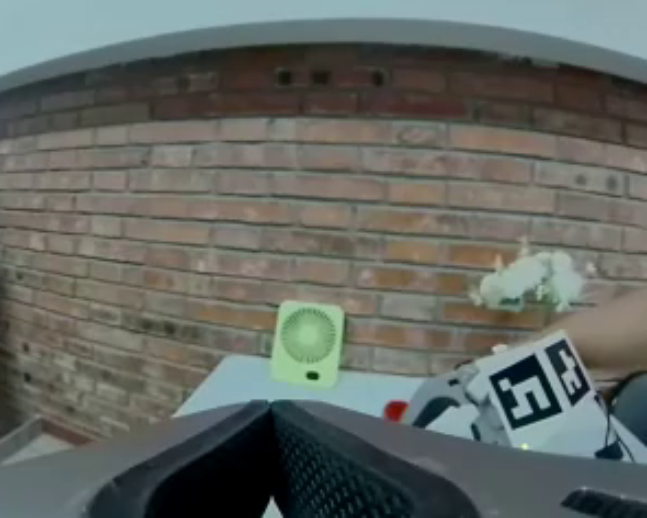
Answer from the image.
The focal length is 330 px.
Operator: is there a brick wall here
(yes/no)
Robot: Yes.
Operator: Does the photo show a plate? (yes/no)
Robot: No.
